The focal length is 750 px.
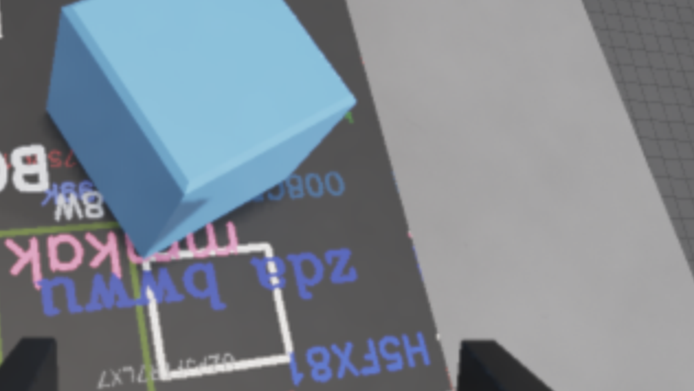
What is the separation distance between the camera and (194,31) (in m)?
0.150

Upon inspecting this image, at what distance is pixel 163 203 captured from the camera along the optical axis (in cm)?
14.7

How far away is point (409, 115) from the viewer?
0.268 metres

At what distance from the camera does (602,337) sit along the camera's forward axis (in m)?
0.266

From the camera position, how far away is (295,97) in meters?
0.155

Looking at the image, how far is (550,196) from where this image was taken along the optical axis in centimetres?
28.0

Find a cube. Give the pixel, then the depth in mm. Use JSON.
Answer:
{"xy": [189, 93], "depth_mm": 144}

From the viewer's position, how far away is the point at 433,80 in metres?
0.278

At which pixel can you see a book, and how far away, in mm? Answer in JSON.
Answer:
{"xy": [36, 218], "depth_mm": 166}

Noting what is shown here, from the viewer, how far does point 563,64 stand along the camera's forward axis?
308 mm
